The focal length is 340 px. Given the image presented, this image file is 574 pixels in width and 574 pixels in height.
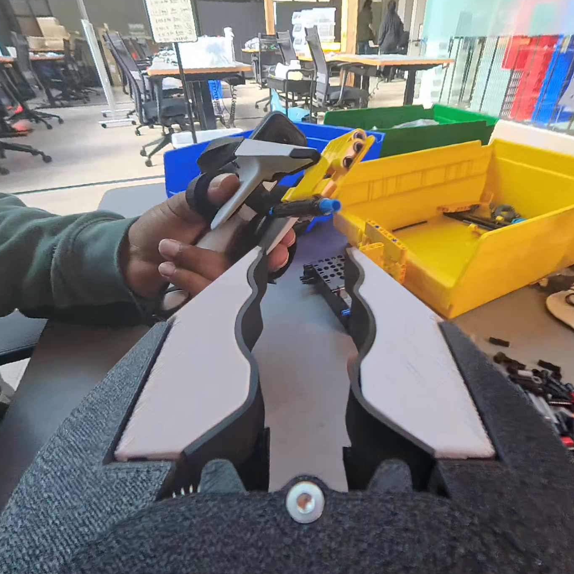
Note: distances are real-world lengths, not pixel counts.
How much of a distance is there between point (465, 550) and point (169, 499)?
0.142 ft

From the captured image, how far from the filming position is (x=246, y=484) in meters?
0.216

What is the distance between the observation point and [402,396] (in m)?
0.071

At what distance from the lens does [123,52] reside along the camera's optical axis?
3.103 m

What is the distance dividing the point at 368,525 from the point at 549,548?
1.07 inches

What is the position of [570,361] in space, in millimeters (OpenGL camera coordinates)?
(245, -64, -275)

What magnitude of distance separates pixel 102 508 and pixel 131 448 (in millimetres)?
10

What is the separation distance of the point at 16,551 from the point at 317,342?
10.73 inches

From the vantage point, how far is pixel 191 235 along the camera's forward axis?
0.256m

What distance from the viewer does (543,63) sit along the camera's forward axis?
375.0 centimetres

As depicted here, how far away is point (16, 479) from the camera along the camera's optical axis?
235mm

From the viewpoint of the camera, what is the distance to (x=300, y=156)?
0.543 ft

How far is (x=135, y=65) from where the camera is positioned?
3.157m

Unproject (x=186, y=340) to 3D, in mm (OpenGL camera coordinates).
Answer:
(-26, -14, -89)

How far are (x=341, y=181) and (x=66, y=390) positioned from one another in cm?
28.3

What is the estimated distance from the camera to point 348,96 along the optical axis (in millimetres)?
3376

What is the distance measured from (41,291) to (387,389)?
0.341 metres

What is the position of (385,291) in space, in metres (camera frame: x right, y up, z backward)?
(0.031, -0.001, -0.104)
